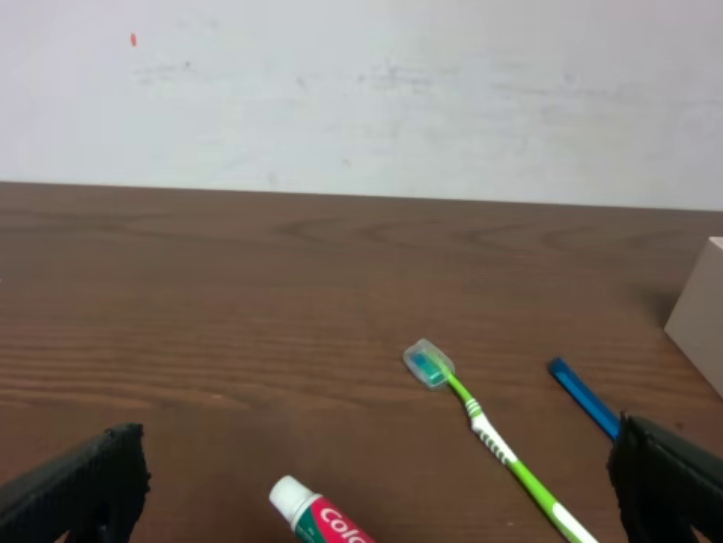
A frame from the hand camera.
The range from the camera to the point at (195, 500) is 0.26m.
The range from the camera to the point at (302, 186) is 0.60m.
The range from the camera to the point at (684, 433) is 0.32m.
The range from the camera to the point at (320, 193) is 0.61m.
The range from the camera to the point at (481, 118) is 0.57m.
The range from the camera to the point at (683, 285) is 0.48m.
